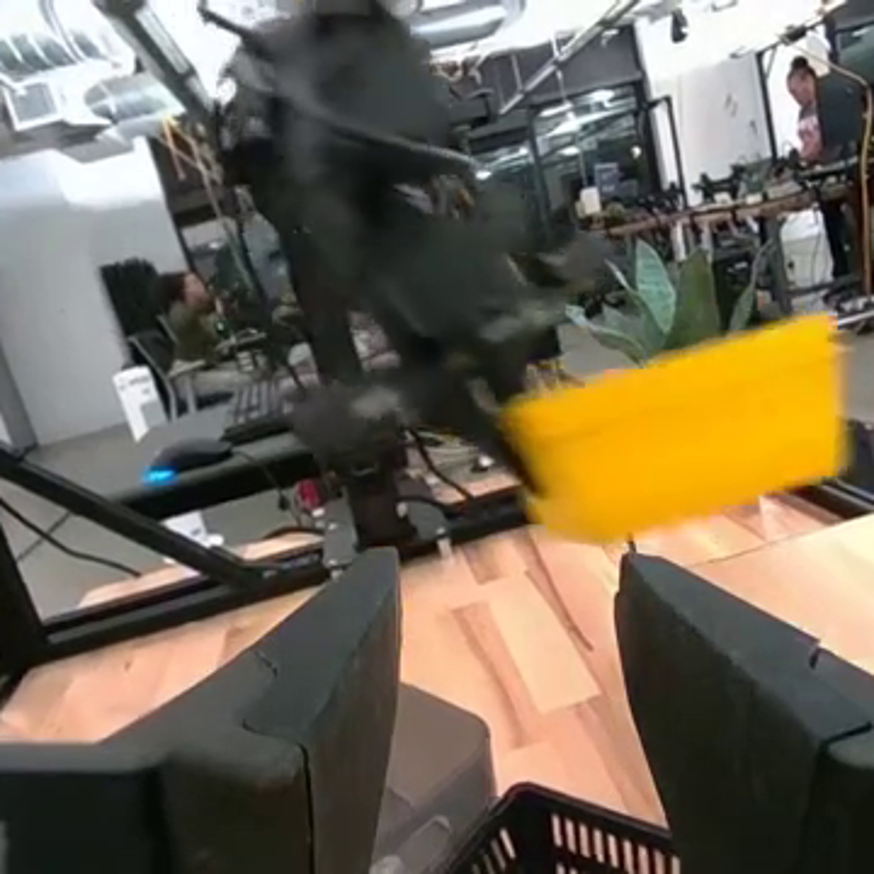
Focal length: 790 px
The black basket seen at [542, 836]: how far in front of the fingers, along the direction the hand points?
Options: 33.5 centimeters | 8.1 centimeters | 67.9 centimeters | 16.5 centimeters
16.5 centimeters

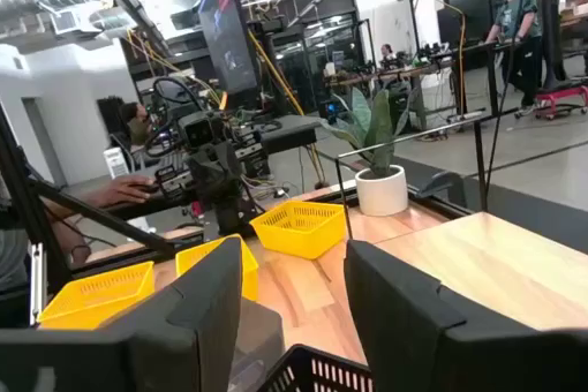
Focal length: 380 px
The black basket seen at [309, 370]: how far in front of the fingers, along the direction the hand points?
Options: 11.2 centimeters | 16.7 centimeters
16.7 centimeters

